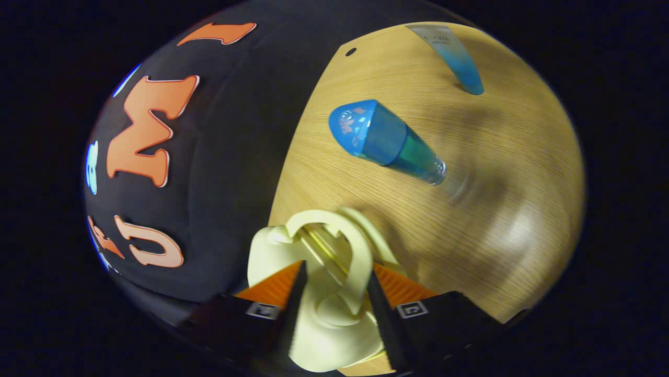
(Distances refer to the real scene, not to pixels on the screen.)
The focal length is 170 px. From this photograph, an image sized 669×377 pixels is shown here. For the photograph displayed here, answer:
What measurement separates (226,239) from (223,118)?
522 millimetres

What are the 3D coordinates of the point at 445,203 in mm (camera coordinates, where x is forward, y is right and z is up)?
(174, 138, -18)

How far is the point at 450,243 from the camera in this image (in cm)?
15.7

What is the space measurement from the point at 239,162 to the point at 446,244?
584mm

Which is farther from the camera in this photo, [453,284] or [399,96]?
[399,96]

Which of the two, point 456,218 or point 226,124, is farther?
point 226,124

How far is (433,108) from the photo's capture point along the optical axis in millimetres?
189

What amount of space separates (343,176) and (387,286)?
0.864 ft

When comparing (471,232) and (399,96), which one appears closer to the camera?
(471,232)

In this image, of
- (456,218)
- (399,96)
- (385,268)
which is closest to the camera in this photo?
(385,268)

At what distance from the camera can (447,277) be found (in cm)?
14.6

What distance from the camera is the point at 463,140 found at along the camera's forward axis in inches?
6.12

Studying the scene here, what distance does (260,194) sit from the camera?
1.926ft

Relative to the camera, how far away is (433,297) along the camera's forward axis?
2.49 inches

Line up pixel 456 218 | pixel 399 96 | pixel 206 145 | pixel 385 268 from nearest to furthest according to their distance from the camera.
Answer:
pixel 385 268 < pixel 456 218 < pixel 399 96 < pixel 206 145

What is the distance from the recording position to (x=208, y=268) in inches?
21.11

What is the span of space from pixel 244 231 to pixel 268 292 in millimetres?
627

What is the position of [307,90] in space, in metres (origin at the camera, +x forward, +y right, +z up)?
(0.503, -0.094, 0.415)

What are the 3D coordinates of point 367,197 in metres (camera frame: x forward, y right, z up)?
(0.277, 0.057, -0.012)

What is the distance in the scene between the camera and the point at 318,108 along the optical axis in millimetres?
464

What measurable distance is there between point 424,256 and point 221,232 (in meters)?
0.671

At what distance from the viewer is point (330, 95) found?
0.420 metres

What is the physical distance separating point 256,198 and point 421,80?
0.639 meters
